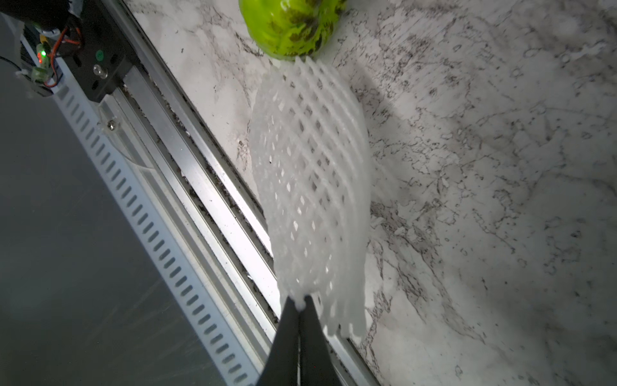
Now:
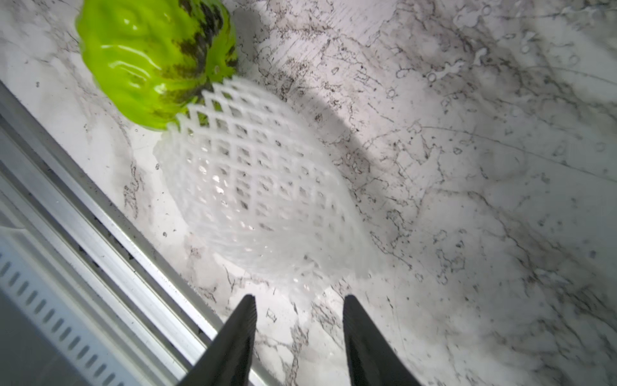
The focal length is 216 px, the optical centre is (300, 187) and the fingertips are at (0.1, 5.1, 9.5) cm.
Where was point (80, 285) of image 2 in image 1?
[189, 223]
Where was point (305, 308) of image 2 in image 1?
[391, 276]
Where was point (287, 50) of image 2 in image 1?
[410, 27]
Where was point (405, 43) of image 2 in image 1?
[539, 23]
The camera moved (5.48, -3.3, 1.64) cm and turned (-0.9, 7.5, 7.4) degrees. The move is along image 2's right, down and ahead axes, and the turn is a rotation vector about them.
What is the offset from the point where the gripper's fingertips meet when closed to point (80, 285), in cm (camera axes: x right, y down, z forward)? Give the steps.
Same point in image 1: (189, 223)
Lens distortion: small
Corrected for the turn = (189, 223) rotated by (0.9, -7.5, -7.4) degrees = (157, 239)
Disparity in x = 157 − 80 = 77 px
Pixels from centre = 157 − 300 = -143 px
Depth = (focal length × move right − pixels from centre × move ahead) ÷ disparity = (216 × 5.48 − (-143) × 1.64) ÷ 77 = (1183.68 − (-234.52)) ÷ 77 = 1418.2 ÷ 77 = 18.4 cm
Right of the camera ≈ -18.8 cm
Down from the camera ≈ 7.8 cm
From the fingertips = (right, down, depth) − fingertips = (-18.8, 7.8, 18.4) − (0.1, 5.1, 9.5) = (-18.9, 2.7, 8.9) cm
Would closing now pinch that exact spot? no
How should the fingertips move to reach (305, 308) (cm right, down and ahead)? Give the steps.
Same point in image 1: (391, 276)
Lens distortion: small
Corrected for the turn = (391, 276) rotated by (0.9, -7.5, -7.4) degrees = (369, 258)
Disparity in x = 369 − 305 = 64 px
Pixels from centre = 369 − 300 = 69 px
Depth = (focal length × move right − pixels from centre × move ahead) ÷ disparity = (216 × 5.48 − 69 × 1.64) ÷ 64 = (1183.68 − 113.16) ÷ 64 = 1070.52 ÷ 64 = 16.7 cm
Right of the camera ≈ 0.3 cm
Down from the camera ≈ 8.7 cm
From the fingertips = (right, down, depth) − fingertips = (0.3, 8.7, 16.7) − (0.1, 5.1, 9.5) = (0.2, 3.6, 7.2) cm
Would closing now pinch that exact spot? no
